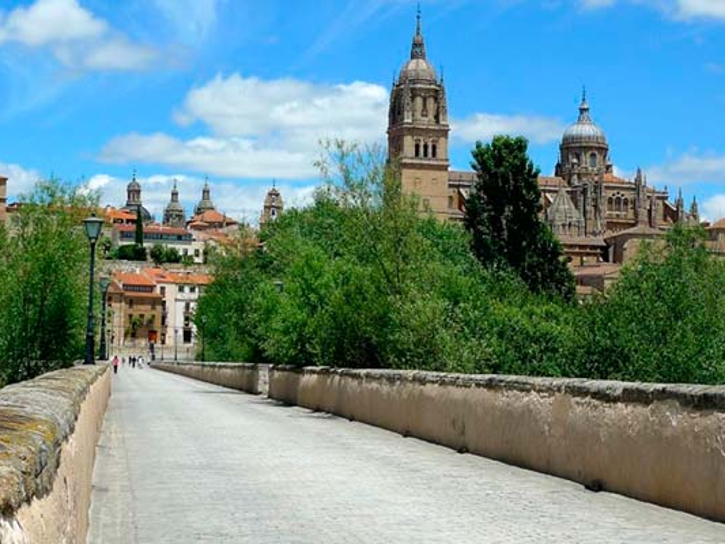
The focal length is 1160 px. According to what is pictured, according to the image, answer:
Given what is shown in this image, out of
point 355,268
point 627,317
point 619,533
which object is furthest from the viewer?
point 355,268

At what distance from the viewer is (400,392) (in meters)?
20.5

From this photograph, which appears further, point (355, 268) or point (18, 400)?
point (355, 268)

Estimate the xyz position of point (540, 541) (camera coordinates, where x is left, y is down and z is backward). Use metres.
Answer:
(-1.38, 2.09, -9.00)

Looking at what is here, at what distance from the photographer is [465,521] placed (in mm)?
10094

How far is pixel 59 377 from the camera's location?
14056 mm

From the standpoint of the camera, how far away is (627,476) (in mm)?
11509

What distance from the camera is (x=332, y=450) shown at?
17.2 m

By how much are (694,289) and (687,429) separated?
53.7ft

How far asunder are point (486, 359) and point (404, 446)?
287 inches

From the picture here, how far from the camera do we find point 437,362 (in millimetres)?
25721

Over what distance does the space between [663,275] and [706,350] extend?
534 cm

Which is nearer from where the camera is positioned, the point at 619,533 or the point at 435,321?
the point at 619,533

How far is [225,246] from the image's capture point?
233ft

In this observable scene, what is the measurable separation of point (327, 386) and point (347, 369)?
155 centimetres

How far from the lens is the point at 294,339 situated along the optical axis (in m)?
36.1

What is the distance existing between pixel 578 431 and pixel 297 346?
24045mm

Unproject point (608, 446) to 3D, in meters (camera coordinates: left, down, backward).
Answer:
(-2.53, 1.80, -11.94)

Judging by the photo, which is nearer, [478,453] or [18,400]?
[18,400]

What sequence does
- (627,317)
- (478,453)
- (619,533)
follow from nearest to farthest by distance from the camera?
(619,533) → (478,453) → (627,317)

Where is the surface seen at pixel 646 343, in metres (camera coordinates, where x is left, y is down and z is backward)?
(-5.37, 1.35, -21.91)

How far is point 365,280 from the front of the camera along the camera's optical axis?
98.8 ft

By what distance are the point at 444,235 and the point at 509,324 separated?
43.1 m
